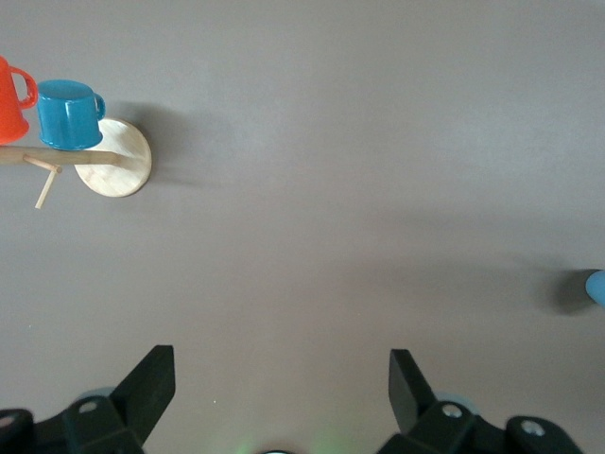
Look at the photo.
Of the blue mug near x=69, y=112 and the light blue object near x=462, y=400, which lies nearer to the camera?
The blue mug sits closer.
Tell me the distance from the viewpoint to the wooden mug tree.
Estimated at 614 mm.
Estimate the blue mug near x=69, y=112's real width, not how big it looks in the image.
Close to 87 mm.
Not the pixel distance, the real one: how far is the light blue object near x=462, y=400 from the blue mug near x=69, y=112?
793 mm or so.
